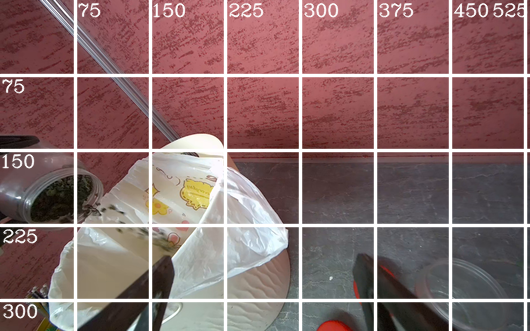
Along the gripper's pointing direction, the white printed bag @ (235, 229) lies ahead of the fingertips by 3.2 in.
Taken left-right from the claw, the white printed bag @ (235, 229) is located 1.1 in left.
